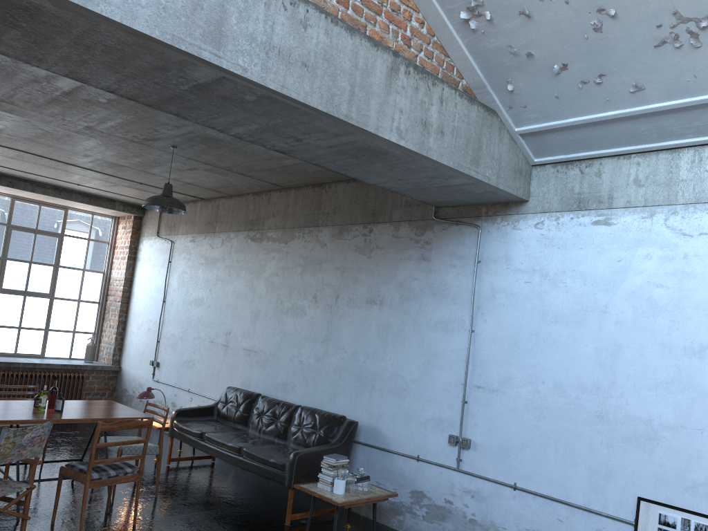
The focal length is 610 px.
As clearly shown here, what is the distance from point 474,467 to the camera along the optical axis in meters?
5.86

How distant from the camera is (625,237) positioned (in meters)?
5.16

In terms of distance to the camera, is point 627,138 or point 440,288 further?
point 440,288

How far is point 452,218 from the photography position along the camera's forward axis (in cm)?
650

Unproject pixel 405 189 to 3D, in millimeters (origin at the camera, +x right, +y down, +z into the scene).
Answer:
(502, -738, 5981)

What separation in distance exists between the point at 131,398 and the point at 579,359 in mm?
8421

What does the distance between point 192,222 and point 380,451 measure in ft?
18.2

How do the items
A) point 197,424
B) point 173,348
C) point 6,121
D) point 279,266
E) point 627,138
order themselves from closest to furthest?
point 627,138
point 6,121
point 197,424
point 279,266
point 173,348

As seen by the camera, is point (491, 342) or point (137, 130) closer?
point (491, 342)

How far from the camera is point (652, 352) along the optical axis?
4874 millimetres

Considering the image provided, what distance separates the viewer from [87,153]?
798cm

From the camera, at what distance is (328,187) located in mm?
8015

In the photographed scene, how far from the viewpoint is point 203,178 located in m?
8.68

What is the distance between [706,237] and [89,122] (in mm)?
6007

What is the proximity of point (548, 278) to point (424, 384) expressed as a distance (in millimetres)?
1736

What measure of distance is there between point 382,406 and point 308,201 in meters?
2.99

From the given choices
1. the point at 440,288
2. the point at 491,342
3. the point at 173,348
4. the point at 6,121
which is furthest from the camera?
the point at 173,348

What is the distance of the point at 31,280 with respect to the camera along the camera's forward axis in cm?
1123

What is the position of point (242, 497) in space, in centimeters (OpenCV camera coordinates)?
(-126, 262, 692)

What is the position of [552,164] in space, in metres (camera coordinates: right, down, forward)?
(1.86, -0.95, 5.75)

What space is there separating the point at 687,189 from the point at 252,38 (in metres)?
3.56

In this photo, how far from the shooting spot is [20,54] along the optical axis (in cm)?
366

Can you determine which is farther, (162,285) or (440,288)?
(162,285)
